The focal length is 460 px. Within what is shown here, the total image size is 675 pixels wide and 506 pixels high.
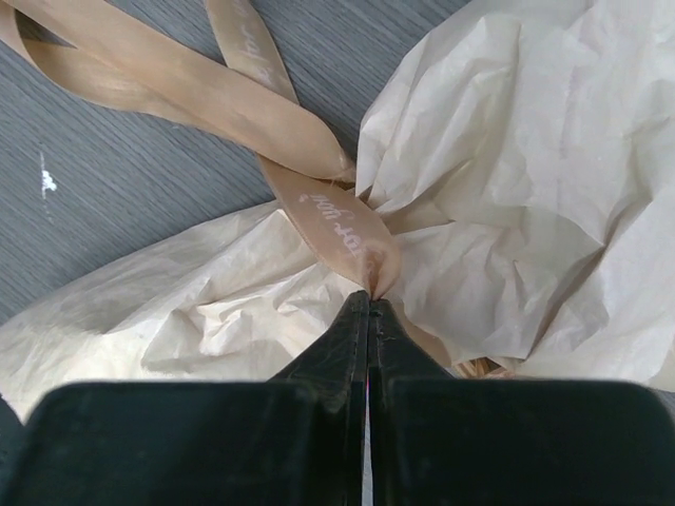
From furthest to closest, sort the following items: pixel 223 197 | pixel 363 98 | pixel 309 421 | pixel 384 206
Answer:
pixel 223 197 > pixel 363 98 > pixel 384 206 > pixel 309 421

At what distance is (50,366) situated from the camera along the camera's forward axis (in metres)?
0.186

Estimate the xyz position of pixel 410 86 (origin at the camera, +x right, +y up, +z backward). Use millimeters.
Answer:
(25, 56, -153)

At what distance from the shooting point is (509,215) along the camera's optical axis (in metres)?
0.132

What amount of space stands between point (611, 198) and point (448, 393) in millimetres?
114

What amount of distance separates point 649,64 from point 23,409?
0.253m

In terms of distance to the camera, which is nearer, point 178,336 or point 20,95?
point 178,336

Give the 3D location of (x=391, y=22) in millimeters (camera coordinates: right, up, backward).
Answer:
(24, 101, -199)

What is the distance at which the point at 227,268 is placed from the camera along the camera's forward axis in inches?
6.50

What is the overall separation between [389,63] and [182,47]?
9.7 centimetres

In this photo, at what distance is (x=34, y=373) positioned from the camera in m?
0.192

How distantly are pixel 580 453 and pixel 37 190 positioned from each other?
287 mm

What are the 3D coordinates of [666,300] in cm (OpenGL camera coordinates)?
(9.3, -1.4, -12.0)

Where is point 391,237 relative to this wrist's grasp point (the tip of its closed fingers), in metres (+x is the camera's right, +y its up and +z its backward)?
(0.008, 0.022, -0.001)

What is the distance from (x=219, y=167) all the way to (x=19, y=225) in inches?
4.75

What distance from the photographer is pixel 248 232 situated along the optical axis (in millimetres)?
168

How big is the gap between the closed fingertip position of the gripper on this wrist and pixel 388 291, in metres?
0.008

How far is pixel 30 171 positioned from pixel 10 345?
0.095 m

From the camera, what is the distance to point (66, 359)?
0.181 metres

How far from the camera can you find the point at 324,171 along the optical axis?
0.195m

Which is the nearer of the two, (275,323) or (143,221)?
(275,323)

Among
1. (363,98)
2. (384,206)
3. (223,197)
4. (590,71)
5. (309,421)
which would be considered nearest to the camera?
(309,421)

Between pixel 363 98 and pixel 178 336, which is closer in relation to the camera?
pixel 178 336

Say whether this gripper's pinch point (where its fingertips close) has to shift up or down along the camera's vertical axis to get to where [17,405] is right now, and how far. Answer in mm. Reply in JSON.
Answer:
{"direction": "down", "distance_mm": 45}

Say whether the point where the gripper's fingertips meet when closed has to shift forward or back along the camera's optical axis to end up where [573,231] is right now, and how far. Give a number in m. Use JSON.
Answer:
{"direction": "back", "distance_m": 0.025}

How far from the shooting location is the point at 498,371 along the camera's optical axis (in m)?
0.143

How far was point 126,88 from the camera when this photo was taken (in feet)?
0.746
